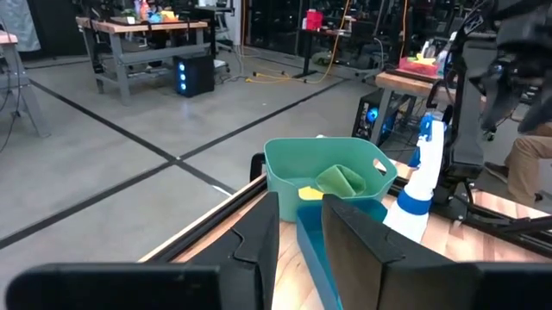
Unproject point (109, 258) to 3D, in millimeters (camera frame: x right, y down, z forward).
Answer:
(-893, 539, 1473)

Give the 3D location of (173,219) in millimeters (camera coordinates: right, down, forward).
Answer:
(-650, 385, 1744)

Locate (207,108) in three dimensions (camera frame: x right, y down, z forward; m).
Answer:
(-0.823, -0.573, 3.275)

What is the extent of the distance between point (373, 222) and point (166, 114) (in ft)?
10.704

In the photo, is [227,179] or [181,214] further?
[227,179]

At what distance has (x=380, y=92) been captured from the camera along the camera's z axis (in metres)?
2.617

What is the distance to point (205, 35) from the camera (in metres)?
3.715

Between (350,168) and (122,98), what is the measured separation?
3219 millimetres

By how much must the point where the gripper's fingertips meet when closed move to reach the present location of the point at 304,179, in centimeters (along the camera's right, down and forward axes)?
(5.9, 3.8, 62.4)

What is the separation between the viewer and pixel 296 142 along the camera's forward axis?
0.684 m

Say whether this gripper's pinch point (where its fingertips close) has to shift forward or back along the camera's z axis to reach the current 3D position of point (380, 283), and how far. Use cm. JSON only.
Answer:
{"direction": "back", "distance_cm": 5.0}

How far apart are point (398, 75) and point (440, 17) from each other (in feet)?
8.884

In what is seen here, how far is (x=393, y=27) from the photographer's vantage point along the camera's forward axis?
400.3 centimetres

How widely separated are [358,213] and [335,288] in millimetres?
371

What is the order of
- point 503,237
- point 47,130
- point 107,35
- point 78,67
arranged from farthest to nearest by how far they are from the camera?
point 78,67 → point 107,35 → point 47,130 → point 503,237

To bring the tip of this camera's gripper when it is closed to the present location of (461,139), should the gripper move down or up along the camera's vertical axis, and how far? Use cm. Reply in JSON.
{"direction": "up", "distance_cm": 5.7}

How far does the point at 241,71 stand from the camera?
15.354ft

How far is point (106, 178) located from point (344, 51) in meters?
4.200

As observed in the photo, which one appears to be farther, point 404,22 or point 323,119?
point 404,22

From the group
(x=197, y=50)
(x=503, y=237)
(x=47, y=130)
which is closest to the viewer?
(x=503, y=237)

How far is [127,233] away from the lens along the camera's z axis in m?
1.622

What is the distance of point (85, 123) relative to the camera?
2.791 metres

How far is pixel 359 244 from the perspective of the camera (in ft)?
0.227

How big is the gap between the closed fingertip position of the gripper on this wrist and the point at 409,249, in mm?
51

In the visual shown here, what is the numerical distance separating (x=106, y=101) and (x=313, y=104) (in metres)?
2.511

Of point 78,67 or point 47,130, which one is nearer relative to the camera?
point 47,130

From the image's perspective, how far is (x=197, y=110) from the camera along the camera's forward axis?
10.595ft
